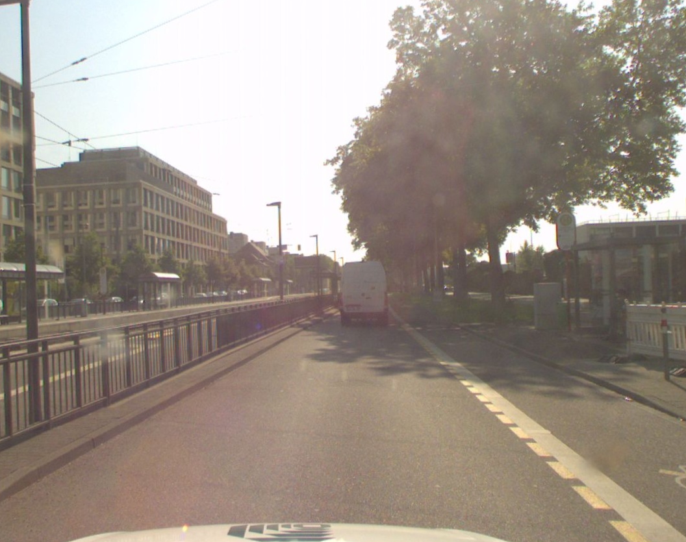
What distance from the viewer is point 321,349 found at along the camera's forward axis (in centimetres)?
1588

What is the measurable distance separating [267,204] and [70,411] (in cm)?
1750

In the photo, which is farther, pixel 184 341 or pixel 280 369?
pixel 280 369

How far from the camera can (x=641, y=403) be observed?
8821 millimetres

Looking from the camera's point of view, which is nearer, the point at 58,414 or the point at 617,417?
the point at 58,414

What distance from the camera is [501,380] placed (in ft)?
35.4

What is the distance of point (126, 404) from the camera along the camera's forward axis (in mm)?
7686

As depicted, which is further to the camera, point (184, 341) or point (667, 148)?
point (667, 148)

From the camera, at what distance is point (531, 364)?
43.0 feet

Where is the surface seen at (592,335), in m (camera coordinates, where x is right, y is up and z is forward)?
(6.48, -1.73, 17.57)

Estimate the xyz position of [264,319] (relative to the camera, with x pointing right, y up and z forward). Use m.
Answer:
(-2.43, -1.43, 18.45)

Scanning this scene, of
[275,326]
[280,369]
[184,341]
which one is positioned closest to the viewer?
[184,341]

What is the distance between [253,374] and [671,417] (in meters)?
6.36

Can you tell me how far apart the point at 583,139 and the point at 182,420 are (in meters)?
25.5

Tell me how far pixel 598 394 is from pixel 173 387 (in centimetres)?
605

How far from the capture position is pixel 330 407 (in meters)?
8.06

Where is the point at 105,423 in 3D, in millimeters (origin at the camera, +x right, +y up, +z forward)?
(-2535, -1596, 6379)

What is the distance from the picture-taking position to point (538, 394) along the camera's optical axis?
933cm

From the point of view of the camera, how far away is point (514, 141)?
26.3m

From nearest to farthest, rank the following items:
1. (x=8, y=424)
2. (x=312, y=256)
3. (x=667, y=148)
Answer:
(x=8, y=424) → (x=667, y=148) → (x=312, y=256)

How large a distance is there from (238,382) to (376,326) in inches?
610

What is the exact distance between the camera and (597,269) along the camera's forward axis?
62.6 feet

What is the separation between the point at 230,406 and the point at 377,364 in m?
4.92
